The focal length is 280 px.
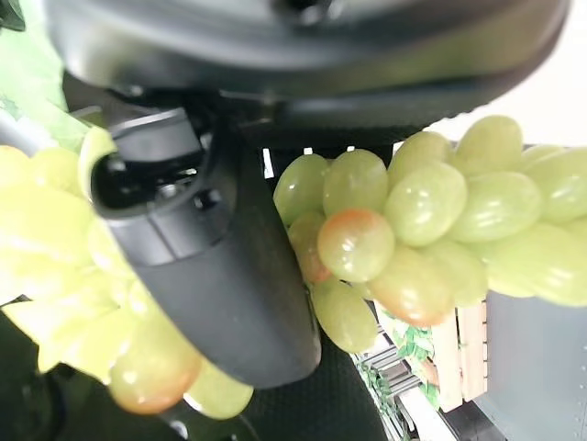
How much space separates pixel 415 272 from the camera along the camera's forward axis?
8.5 cm

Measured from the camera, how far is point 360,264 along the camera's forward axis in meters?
0.079

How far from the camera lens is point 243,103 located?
0.056m

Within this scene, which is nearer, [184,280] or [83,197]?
[184,280]

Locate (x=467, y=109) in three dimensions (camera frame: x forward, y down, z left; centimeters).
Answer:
(6.3, -2.7, -4.0)

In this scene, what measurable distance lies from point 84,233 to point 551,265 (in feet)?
0.456

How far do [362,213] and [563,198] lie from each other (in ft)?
0.209

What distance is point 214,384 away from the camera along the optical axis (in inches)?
2.99

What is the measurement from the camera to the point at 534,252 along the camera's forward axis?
83mm

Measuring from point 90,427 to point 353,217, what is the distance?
102 mm

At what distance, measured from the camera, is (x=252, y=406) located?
0.087 metres

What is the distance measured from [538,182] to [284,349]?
0.095 metres

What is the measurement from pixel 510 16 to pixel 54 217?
11.7 cm

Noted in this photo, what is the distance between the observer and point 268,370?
75mm

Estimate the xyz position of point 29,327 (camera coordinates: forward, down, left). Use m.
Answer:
(0.093, 0.034, 0.090)

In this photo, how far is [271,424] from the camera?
3.41 inches

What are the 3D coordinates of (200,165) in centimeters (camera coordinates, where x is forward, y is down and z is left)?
(5.3, -1.2, 1.8)

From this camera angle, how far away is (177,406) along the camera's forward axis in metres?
0.079

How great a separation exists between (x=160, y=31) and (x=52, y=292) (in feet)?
0.299

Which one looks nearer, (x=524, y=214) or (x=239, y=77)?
(x=239, y=77)
